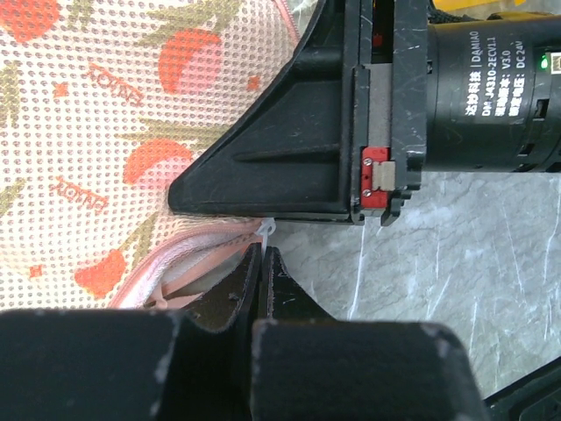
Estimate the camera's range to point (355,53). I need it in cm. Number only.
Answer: 12.0
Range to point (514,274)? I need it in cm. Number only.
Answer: 31.9
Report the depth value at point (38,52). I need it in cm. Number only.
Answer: 13.9
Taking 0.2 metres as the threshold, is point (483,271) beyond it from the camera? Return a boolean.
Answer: True
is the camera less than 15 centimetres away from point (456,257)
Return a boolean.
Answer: False
